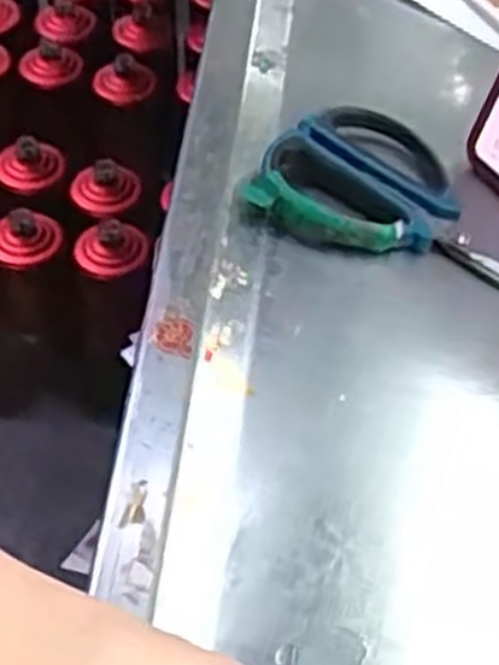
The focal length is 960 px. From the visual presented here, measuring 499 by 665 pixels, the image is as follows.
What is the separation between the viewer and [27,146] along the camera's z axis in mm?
1091

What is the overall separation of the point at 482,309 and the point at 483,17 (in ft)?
0.79

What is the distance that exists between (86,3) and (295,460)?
1.11 m

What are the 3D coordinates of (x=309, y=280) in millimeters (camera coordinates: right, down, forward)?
(26, -22, 426)

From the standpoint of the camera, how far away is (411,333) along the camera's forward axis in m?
0.41

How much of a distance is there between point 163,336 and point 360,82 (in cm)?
23.8

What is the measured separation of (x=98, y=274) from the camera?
103.8 cm

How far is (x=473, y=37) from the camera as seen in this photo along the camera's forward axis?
22.56 inches

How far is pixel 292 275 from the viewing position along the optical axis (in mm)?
427

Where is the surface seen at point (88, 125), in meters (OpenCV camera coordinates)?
(-0.186, -0.237, 1.177)

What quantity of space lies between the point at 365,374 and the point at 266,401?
0.04 metres

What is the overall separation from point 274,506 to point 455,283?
0.473ft

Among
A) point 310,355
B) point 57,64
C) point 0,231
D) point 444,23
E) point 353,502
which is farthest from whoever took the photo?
point 57,64

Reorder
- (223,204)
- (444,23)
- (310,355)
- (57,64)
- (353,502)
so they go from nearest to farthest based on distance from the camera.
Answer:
(353,502) → (310,355) → (223,204) → (444,23) → (57,64)

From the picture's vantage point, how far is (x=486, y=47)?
0.57 m

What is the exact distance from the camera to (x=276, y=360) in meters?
0.40

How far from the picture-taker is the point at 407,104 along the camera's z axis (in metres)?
0.55

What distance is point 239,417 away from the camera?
0.38 metres

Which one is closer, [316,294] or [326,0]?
[316,294]

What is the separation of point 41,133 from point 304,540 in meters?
0.93

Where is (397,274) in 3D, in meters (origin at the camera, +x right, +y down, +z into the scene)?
(0.066, -0.025, 0.432)

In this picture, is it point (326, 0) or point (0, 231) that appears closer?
point (326, 0)

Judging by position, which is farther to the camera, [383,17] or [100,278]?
[100,278]
